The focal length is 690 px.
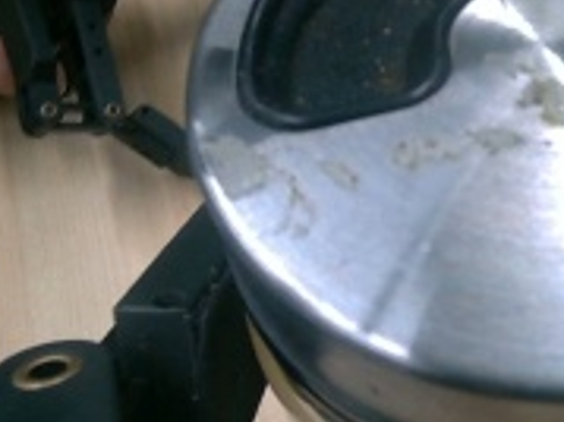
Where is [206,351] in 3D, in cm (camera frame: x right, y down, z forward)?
(-0.8, 1.5, 7.9)

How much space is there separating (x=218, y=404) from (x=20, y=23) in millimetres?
241

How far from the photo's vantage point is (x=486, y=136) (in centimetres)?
6.2

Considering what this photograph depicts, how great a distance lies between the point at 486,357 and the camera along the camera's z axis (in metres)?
0.054

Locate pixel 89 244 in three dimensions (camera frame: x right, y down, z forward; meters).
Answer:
(-0.077, 0.013, 0.305)

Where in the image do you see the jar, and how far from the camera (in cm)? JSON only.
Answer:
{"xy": [552, 155], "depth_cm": 6.0}

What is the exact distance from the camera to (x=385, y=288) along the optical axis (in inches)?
2.31

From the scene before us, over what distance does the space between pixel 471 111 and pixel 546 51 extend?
0.011 m

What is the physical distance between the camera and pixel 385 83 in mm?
68

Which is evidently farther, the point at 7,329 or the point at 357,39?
the point at 7,329

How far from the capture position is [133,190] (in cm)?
31.6

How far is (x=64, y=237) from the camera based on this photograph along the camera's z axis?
309 mm

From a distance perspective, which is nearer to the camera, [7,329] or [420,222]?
[420,222]

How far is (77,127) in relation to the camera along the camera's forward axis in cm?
29.9

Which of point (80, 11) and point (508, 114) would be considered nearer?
point (508, 114)

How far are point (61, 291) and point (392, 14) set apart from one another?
9.81 inches

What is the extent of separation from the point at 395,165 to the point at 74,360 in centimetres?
3.9

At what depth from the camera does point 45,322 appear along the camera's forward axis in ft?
0.947
